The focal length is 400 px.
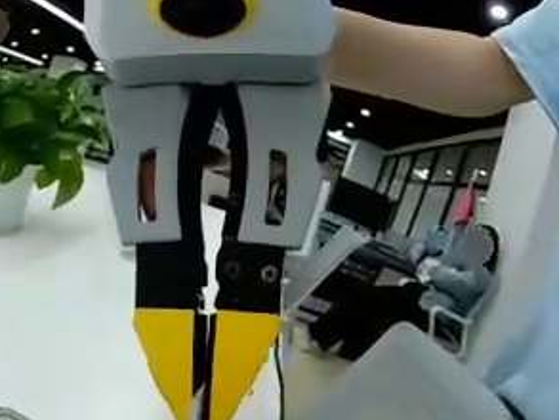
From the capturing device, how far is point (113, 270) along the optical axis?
587mm

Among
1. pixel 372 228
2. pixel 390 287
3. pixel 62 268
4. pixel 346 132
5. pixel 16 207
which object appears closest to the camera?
pixel 62 268

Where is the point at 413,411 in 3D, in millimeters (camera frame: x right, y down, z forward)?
(111, 145, 272)

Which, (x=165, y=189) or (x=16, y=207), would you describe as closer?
(x=165, y=189)

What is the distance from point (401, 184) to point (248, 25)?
637.7 centimetres

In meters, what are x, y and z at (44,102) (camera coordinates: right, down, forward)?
(-0.336, -0.180, 0.519)

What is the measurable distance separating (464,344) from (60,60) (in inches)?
222.71

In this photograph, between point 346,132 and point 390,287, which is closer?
point 390,287

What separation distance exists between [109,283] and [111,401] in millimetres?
273

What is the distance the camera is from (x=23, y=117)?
0.490 meters

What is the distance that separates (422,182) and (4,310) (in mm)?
5840

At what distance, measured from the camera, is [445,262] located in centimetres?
256.1

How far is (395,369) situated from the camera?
1.030 feet

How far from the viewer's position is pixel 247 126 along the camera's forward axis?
138mm

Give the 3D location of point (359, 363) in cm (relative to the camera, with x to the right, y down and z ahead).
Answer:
(8.0, 13.9, 35.5)

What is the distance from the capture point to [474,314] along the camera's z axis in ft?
7.197

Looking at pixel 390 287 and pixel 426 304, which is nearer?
pixel 426 304

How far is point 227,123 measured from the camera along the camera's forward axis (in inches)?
5.86

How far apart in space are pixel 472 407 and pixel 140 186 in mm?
252

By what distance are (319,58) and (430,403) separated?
0.255 metres

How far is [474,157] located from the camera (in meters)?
4.564

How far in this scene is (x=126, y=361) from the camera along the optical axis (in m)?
0.355

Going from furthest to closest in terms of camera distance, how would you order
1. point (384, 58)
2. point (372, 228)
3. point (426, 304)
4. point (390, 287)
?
point (372, 228), point (390, 287), point (426, 304), point (384, 58)
